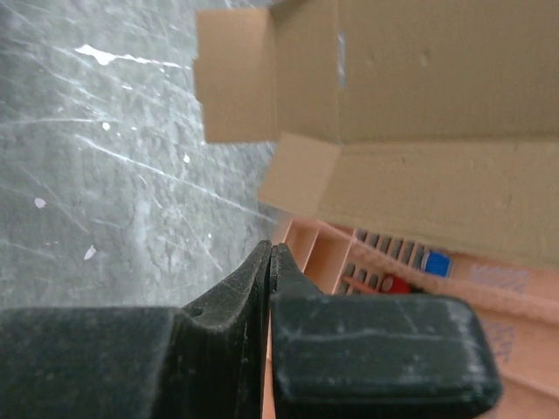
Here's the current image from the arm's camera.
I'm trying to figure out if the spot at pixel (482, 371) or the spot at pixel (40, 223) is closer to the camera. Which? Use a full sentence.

In the comparison between the spot at pixel (482, 371) and the spot at pixel (40, 223), the closer to the camera is the spot at pixel (482, 371).

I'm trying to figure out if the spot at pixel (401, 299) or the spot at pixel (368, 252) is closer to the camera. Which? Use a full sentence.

In the comparison between the spot at pixel (401, 299) and the spot at pixel (368, 252), the closer to the camera is the spot at pixel (401, 299).

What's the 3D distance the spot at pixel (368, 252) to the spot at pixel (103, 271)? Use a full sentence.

As the crow flies, the spot at pixel (368, 252) to the spot at pixel (103, 271) is 316 mm.

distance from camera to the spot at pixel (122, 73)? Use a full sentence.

The spot at pixel (122, 73) is at a depth of 396 mm.

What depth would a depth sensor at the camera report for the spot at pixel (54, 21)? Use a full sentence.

The camera sees the spot at pixel (54, 21) at a depth of 371 mm.

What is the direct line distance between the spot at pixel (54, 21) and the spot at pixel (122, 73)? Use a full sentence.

Measured in 3D, the distance from the spot at pixel (54, 21) to the spot at pixel (122, 73) is 83 mm.

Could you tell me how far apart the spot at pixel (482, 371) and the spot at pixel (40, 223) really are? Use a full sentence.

In the real scene, the spot at pixel (482, 371) and the spot at pixel (40, 223) are separated by 420 mm, point to point.

